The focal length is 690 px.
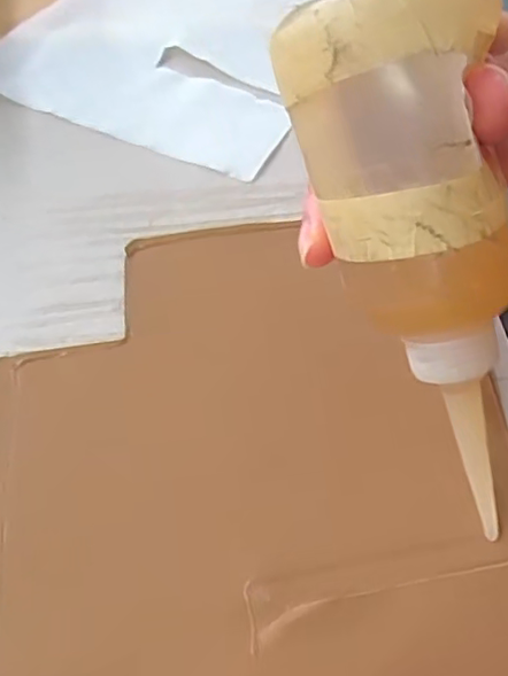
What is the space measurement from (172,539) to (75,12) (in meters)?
0.330

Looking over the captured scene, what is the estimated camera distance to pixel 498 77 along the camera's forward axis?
0.541ft

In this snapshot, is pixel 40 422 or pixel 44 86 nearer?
pixel 40 422

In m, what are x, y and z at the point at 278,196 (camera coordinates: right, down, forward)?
(0.013, -0.070, 0.338)

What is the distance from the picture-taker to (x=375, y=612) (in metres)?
0.230

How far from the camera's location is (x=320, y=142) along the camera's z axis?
18.2 cm

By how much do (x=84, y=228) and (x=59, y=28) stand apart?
0.162 meters

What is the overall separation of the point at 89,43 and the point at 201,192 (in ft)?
0.459

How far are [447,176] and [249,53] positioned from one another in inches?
10.44

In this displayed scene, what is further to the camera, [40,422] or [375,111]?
[40,422]

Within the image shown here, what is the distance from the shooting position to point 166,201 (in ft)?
1.120

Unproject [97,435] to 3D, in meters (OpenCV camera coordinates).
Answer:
(-0.056, 0.036, 0.268)

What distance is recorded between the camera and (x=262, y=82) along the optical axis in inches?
15.08

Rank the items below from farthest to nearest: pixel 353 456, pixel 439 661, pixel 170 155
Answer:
pixel 170 155
pixel 353 456
pixel 439 661

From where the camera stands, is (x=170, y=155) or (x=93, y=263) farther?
(x=170, y=155)

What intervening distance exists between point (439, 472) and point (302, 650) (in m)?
0.077

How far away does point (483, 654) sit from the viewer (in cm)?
22.0

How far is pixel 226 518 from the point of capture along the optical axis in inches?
9.80

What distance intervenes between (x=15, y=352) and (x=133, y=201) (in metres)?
0.092

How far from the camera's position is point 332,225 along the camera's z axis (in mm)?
193

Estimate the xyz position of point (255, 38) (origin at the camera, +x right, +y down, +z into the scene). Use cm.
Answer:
(0.2, -17.8, 40.5)

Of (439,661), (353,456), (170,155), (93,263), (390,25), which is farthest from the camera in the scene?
(170,155)

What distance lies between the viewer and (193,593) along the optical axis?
0.236 meters
